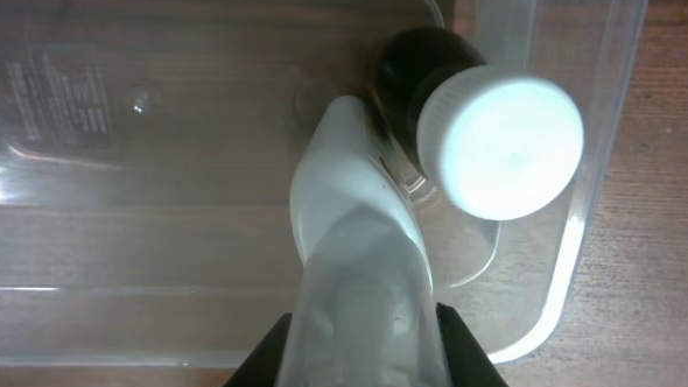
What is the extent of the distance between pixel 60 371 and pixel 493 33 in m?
0.326

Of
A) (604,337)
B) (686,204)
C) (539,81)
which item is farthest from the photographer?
(604,337)

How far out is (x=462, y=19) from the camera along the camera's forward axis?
170mm

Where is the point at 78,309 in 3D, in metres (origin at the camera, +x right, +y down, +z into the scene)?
(-0.161, 0.070, 0.229)

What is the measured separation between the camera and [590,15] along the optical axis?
16.9 centimetres

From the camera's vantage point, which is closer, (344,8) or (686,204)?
(344,8)

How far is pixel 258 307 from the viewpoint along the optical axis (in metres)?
0.227

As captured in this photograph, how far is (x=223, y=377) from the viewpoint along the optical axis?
247 mm

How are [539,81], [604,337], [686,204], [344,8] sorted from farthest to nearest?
[604,337], [686,204], [344,8], [539,81]

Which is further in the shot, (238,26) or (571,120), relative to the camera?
(238,26)

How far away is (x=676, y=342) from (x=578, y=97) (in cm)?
17.6

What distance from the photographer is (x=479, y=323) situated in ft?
0.752

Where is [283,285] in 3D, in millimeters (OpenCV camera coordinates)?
(-35, 53, 221)

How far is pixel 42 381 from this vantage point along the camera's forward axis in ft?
0.818

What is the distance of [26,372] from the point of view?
247mm

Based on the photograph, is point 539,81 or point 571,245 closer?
point 539,81

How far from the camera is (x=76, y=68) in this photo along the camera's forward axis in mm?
178

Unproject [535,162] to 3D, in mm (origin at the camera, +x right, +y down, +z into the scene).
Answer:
(39, -6, 76)

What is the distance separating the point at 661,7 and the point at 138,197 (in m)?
0.269

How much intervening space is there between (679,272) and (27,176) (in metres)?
0.366

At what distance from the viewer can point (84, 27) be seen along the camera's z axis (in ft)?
0.565

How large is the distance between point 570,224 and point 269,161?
16.6cm

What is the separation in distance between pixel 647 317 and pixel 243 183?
0.253 m
